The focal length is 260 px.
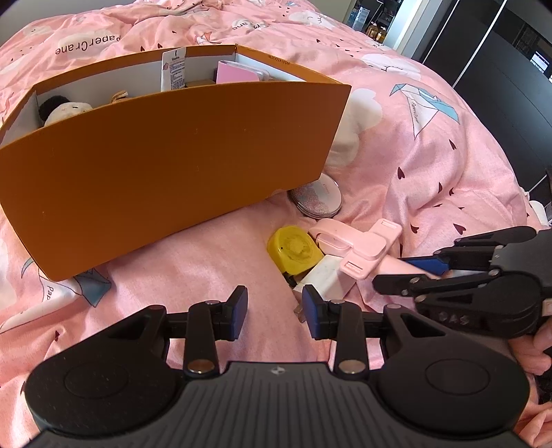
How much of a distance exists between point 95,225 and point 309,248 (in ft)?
0.649

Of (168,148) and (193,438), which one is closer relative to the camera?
(193,438)

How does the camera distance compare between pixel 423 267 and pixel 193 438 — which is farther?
pixel 423 267

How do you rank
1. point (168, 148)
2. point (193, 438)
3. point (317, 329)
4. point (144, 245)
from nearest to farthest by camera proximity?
point (193, 438), point (317, 329), point (168, 148), point (144, 245)

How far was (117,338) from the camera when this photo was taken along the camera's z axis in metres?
0.070

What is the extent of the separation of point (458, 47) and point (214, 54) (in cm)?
192.2

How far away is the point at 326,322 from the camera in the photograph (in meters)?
0.101

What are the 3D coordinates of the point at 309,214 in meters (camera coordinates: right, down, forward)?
(0.039, -0.018, 0.305)

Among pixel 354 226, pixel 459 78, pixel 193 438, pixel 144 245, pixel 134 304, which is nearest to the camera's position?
pixel 193 438

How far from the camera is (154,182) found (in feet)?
0.508

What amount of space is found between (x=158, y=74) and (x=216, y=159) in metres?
0.209

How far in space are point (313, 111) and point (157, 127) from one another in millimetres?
132

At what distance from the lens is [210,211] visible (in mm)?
213

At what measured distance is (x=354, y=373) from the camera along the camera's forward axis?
0.186 ft

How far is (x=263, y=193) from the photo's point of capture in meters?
0.244

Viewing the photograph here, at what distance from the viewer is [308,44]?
43.4 centimetres

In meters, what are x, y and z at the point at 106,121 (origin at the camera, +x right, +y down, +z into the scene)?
(-0.091, -0.058, 0.105)

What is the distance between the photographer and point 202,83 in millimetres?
312

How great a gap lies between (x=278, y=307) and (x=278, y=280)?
26 mm

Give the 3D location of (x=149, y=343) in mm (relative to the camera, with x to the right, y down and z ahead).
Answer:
(-40, 35, 67)

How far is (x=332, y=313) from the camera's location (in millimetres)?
105

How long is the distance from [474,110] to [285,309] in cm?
192.2

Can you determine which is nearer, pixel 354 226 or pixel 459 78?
pixel 354 226
